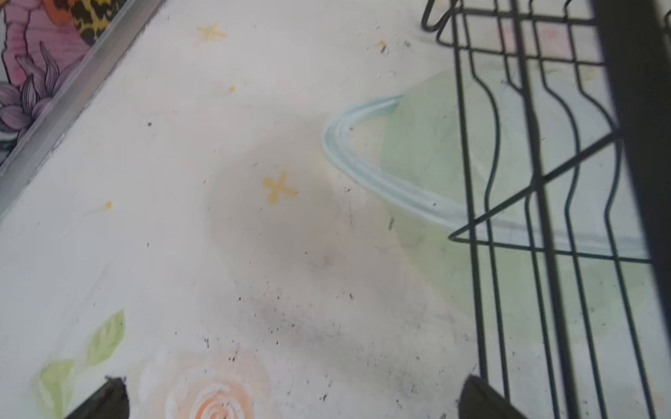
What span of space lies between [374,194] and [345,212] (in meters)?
0.024

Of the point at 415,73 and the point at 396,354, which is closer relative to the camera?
the point at 396,354

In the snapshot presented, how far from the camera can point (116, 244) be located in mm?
200

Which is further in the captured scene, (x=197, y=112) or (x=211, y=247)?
(x=197, y=112)

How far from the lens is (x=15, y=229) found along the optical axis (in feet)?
0.632

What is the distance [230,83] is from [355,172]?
0.370 feet

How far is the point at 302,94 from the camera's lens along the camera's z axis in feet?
0.826

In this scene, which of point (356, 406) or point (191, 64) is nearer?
point (356, 406)

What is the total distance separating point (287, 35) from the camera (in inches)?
10.50

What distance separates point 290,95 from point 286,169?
0.185ft

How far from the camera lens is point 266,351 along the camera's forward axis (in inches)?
7.68

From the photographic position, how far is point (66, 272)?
19.0 centimetres

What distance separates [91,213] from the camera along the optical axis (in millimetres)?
203

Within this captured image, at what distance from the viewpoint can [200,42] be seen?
254mm

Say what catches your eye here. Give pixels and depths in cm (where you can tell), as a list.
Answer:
- dish rack [607, 167]
- table [191, 240]: 20.7 cm

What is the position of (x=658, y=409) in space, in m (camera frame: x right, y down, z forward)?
(0.183, 0.107, 0.219)

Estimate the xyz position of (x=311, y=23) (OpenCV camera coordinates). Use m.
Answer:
(-0.021, -0.142, 0.273)

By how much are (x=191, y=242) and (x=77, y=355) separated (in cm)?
8.6
